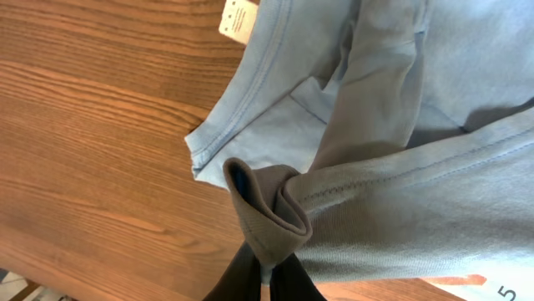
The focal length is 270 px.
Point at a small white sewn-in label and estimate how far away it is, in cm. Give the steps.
Location: (239, 12)
Edge pixels: (222, 14), (252, 24)
Span in the image = sqrt((252 - 222)^2 + (24 - 14)^2) = 32 px
True span: about 2.2 cm
Depth = focal length * true span / span in the image = 270 * 2.2 / 32 = 18.6 cm
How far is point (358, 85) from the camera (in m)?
0.161
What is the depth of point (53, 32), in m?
0.232
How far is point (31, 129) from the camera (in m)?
0.301
